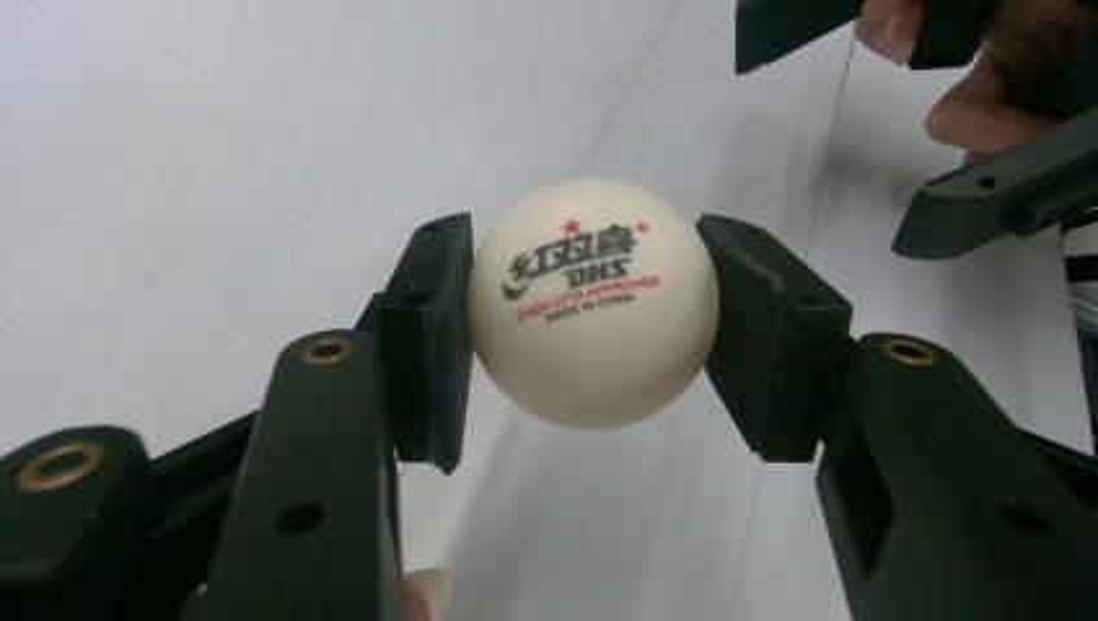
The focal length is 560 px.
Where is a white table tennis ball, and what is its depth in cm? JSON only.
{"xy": [591, 278], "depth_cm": 7.2}
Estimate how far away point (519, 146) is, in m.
0.220
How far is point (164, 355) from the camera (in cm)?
14.9
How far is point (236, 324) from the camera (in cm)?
15.8
